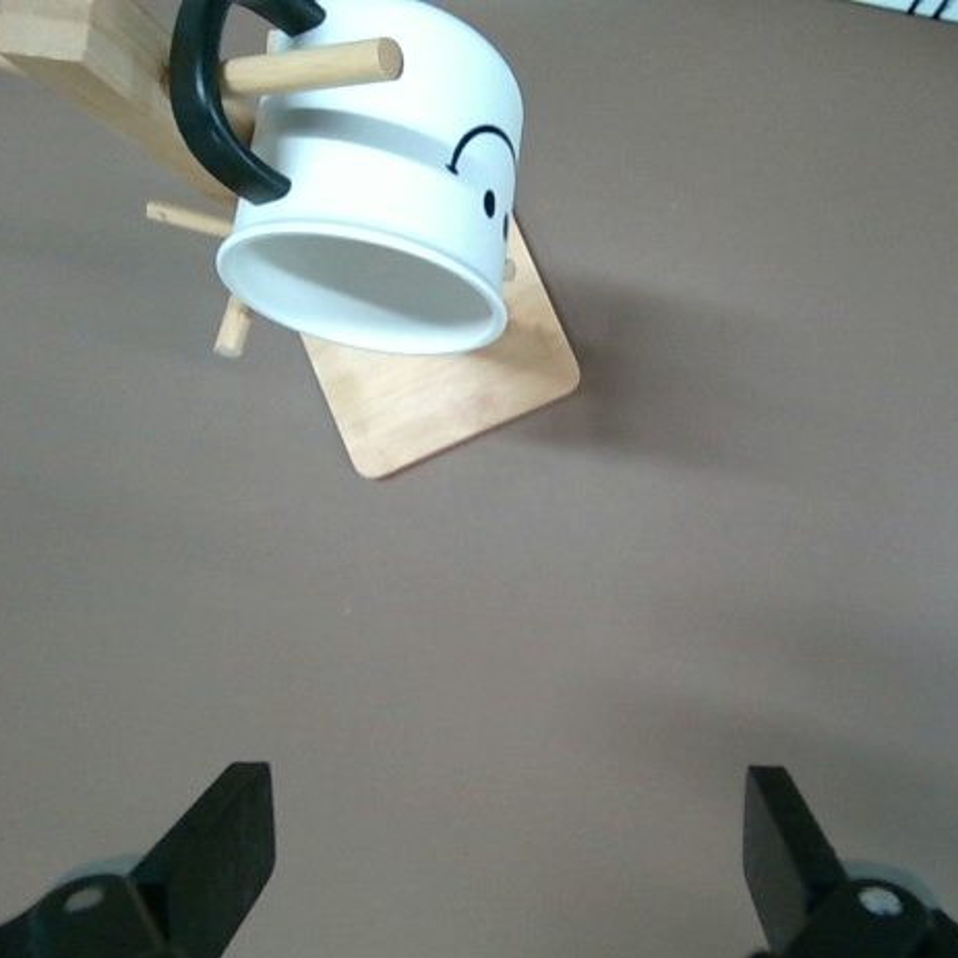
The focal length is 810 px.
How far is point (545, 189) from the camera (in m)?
0.519
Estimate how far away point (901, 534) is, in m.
0.492
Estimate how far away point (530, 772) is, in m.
0.519
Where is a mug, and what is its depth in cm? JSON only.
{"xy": [375, 187], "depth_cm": 22.5}
